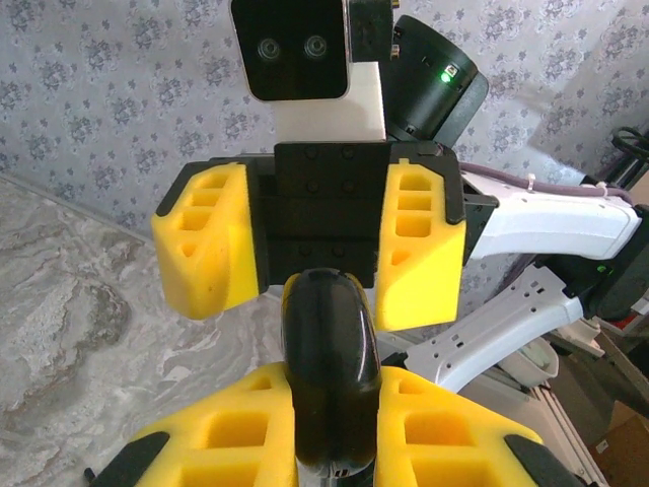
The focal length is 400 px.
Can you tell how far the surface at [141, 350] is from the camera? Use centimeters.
49.1 centimeters from the camera.
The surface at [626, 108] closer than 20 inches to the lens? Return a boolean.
False
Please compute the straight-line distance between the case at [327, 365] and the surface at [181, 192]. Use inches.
Straight line: 3.8 inches.
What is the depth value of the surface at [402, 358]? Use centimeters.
About 46.9 centimeters from the camera.
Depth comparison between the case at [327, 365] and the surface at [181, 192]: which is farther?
The surface at [181, 192] sits farther back.
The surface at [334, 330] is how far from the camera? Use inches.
It's 3.1 inches away.
